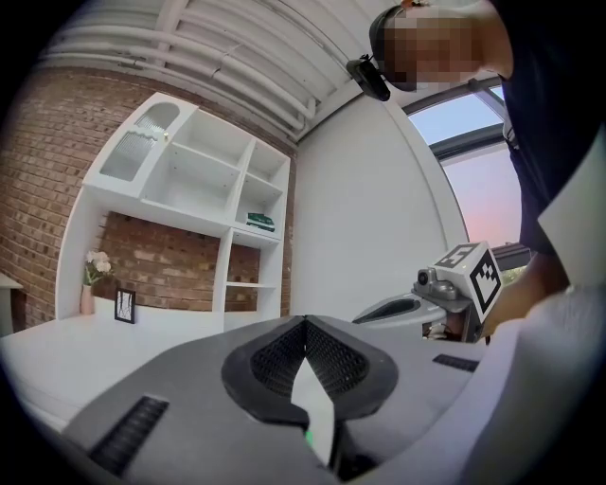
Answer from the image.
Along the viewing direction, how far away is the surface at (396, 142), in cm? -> 73.2 cm
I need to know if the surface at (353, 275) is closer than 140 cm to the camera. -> yes
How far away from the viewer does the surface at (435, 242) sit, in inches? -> 20.5 in
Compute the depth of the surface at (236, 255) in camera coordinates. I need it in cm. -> 91.9 cm
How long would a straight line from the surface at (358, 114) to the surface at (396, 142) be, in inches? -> 24.2 in
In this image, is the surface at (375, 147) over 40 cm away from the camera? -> yes
